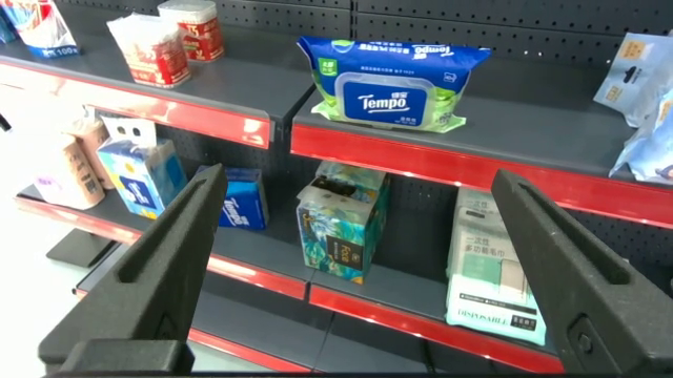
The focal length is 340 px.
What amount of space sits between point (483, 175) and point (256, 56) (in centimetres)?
41.2

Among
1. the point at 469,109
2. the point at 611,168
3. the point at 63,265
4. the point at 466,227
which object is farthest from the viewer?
the point at 63,265

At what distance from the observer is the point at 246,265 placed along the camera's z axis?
707 millimetres

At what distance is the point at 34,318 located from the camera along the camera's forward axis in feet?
3.80

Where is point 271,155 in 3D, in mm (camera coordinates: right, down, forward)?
(-165, -99, 861)

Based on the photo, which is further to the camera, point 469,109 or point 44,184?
point 44,184

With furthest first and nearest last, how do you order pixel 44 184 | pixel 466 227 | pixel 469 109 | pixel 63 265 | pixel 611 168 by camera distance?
pixel 63 265 → pixel 44 184 → pixel 466 227 → pixel 469 109 → pixel 611 168

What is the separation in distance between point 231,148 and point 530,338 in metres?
0.77

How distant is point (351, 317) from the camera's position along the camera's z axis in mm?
964

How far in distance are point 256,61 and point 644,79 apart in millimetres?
524

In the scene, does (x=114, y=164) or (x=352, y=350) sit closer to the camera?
(x=114, y=164)

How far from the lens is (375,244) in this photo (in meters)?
0.72

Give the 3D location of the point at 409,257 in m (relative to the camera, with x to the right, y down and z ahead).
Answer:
(0.152, 0.132, 0.732)

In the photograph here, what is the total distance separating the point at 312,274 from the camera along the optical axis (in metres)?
0.69

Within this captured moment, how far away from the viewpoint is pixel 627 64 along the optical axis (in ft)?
1.37

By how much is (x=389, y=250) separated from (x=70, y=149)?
0.75 metres

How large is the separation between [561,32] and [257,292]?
3.069 ft

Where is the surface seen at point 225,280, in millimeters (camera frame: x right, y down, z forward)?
(-343, 261, 1051)

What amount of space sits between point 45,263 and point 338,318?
1.19 m

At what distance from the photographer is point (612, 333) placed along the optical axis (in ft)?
0.24

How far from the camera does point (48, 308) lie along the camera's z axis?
118.5cm

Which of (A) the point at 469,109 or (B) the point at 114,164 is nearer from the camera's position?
(A) the point at 469,109

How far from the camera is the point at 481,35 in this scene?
0.56 metres
